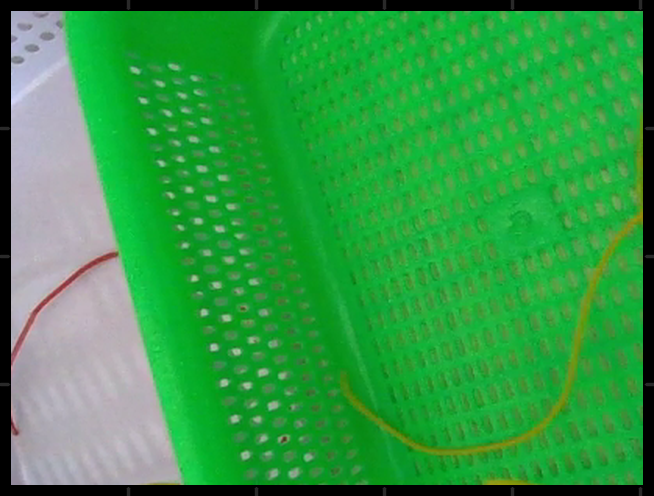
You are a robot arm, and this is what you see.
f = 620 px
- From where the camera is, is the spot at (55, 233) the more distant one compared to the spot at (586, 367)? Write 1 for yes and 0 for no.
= 1
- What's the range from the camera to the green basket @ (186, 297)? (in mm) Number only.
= 238
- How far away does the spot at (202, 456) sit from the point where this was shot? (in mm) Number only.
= 220
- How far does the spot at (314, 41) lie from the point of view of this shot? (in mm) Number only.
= 311
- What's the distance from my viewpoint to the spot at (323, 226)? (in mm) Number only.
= 303
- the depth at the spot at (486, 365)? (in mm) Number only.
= 267
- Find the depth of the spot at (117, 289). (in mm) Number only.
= 368
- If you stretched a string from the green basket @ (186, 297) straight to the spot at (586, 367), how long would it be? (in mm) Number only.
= 163
